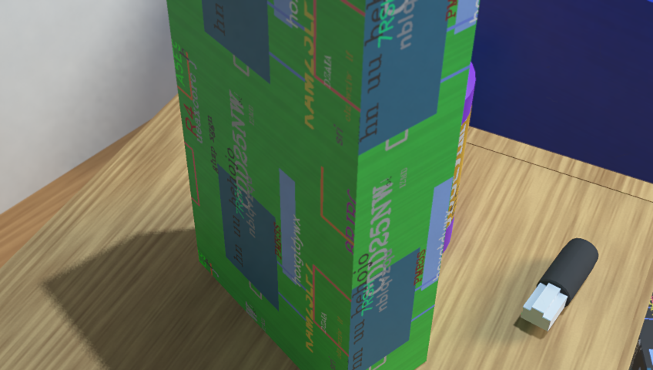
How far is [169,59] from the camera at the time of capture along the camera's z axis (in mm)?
931

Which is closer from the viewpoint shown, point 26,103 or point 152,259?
point 152,259

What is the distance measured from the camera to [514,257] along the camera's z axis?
15.00 inches

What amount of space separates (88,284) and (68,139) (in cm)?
53.4

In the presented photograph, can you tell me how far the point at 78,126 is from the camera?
87.5 centimetres

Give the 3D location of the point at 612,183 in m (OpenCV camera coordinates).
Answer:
(0.129, -0.001, 0.413)

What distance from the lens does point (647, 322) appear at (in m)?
0.51

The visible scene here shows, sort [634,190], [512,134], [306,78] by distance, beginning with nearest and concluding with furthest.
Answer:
[306,78], [634,190], [512,134]

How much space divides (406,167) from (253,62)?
53mm

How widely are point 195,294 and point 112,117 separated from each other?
575 millimetres

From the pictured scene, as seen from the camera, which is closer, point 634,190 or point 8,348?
point 8,348

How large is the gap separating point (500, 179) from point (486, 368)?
0.343 ft

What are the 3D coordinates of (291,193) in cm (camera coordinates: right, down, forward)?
(-1.1, 0.3, 27.9)

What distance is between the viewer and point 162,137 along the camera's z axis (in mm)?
433

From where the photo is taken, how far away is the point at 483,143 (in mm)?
432

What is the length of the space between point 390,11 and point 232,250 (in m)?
0.15

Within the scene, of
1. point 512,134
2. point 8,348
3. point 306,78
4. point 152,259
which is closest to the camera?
point 306,78

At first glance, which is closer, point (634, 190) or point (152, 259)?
point (152, 259)

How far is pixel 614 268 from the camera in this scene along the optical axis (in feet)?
1.24

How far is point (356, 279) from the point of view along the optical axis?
27.3 cm

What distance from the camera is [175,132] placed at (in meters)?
0.44

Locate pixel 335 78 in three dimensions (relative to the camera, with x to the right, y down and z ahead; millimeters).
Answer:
(2, -27, 230)

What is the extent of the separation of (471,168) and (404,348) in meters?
0.12
